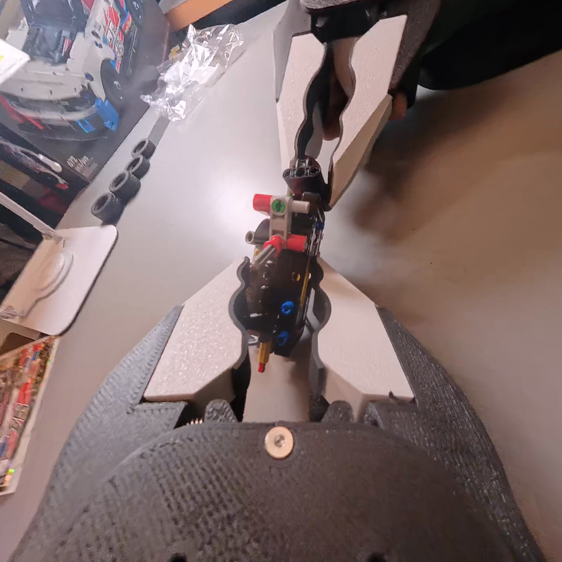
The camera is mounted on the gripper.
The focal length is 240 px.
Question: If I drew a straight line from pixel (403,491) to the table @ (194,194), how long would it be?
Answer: 33.9 centimetres

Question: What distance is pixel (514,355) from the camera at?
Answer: 12.9 centimetres

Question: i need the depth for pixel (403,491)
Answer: 4.3 centimetres

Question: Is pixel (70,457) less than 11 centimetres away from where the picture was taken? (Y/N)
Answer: Y

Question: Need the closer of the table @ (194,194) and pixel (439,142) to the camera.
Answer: pixel (439,142)

